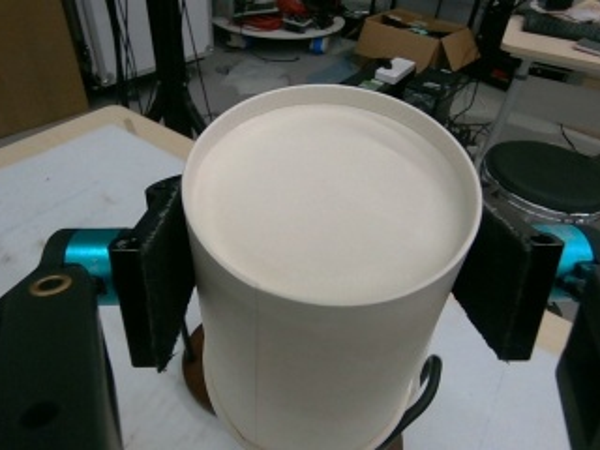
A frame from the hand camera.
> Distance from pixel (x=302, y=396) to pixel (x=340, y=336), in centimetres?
2.4 centimetres
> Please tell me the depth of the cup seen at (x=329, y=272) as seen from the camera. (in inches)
3.1 inches
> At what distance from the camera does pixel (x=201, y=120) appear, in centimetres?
154.3 centimetres
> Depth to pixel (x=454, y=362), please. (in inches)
15.5 inches
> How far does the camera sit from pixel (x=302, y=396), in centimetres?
9.0 centimetres
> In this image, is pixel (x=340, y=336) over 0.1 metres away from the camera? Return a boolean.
false
